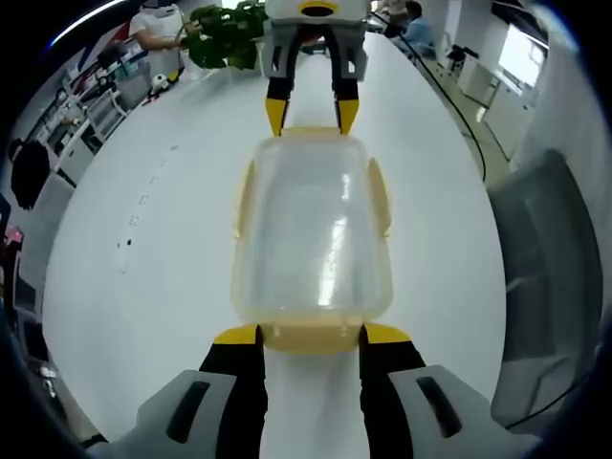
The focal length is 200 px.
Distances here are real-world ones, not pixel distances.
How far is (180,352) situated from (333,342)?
0.626ft

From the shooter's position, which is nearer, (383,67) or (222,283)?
(222,283)

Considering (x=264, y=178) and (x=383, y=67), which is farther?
(x=383, y=67)

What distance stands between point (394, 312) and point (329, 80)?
1.670 ft

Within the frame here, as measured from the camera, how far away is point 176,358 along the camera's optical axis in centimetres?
16.3

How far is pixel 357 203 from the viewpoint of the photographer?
0.180 metres

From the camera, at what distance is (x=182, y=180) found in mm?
274

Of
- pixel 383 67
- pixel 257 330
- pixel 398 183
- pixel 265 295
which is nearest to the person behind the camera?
pixel 257 330

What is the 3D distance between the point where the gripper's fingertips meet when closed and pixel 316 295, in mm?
25

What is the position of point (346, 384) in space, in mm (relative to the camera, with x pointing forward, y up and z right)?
(156, -154, 36)

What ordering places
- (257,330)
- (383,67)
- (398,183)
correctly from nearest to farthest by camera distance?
(257,330) → (398,183) → (383,67)

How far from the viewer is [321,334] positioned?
105mm

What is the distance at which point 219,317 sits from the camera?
0.616 feet

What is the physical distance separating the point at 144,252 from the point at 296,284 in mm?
241

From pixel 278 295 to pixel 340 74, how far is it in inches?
8.00

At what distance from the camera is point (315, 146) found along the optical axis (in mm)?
207

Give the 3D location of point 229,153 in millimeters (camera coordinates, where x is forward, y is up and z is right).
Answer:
(292, 123, -132)

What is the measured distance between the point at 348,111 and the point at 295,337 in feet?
0.643

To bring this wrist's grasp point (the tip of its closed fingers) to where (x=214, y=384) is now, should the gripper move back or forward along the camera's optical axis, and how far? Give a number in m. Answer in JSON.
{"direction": "back", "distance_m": 0.076}

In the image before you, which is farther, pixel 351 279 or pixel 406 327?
pixel 406 327

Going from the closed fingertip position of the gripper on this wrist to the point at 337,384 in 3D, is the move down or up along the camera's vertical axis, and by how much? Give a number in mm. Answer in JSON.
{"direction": "down", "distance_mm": 103}

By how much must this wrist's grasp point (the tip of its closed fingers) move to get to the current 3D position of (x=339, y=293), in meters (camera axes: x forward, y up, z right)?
(0.024, 0.003, 0.025)

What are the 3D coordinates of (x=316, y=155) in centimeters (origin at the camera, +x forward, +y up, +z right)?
(20.3, 7.8, 0.6)

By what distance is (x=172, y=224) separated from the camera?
0.785 feet

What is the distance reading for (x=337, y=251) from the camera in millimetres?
163

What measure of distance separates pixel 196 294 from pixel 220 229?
0.279 ft

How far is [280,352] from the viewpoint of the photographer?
173mm
